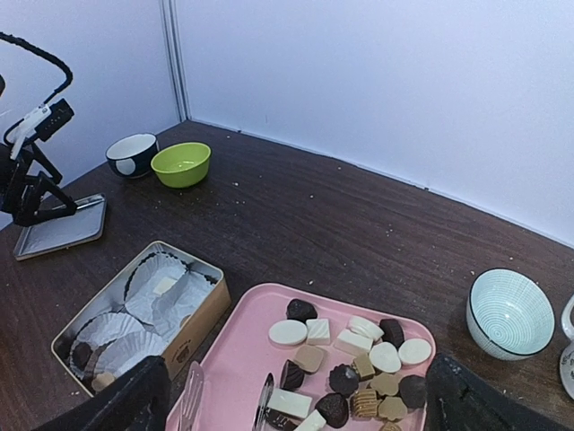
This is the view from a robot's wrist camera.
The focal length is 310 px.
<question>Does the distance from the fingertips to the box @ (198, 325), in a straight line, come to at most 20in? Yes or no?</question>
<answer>Yes</answer>
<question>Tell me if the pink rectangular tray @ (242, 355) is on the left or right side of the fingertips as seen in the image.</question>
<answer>Left</answer>
